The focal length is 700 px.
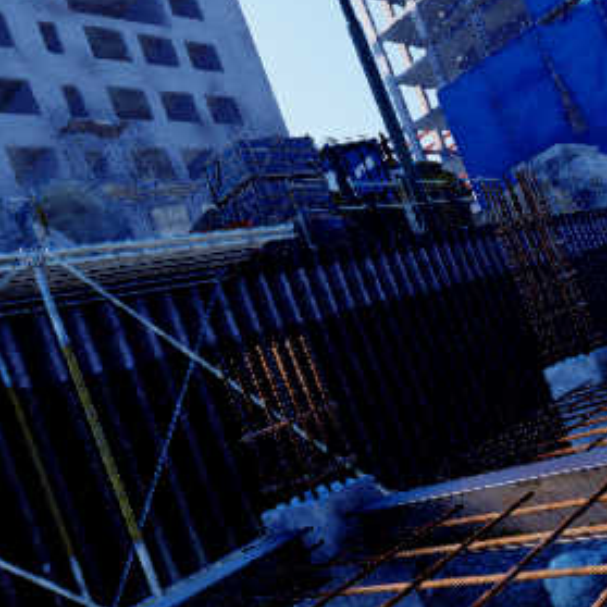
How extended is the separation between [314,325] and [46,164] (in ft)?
109

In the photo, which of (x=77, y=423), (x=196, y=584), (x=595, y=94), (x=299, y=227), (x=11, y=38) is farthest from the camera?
(x=595, y=94)

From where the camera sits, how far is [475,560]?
11.9m

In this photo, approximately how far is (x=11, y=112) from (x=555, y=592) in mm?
41678

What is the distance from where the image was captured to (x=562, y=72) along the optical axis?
50.1m

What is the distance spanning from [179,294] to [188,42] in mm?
44708

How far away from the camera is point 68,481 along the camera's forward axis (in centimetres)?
793

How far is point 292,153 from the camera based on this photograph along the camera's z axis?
14907mm

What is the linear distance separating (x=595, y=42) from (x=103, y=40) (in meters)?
31.5

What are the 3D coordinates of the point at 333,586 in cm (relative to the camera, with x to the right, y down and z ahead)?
(20, 190, 445)

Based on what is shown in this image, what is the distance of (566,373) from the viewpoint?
8435 mm

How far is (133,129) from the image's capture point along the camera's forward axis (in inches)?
1640

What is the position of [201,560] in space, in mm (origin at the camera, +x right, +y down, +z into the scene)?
(-1352, 3394, 8683)

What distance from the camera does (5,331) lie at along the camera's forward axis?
26.5 ft

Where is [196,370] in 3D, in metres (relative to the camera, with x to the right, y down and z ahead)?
(-1.54, 1.01, 9.82)

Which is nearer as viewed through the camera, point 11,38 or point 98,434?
point 98,434

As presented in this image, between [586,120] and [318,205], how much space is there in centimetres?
4008

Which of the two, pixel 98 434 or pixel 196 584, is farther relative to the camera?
pixel 98 434

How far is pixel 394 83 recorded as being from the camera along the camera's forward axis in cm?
6064

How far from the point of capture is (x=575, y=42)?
49.4 m

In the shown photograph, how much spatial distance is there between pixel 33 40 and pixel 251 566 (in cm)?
4317

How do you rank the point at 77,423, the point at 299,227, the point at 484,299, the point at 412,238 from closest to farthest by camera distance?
the point at 77,423 → the point at 299,227 → the point at 412,238 → the point at 484,299

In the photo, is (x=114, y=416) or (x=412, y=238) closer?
(x=114, y=416)
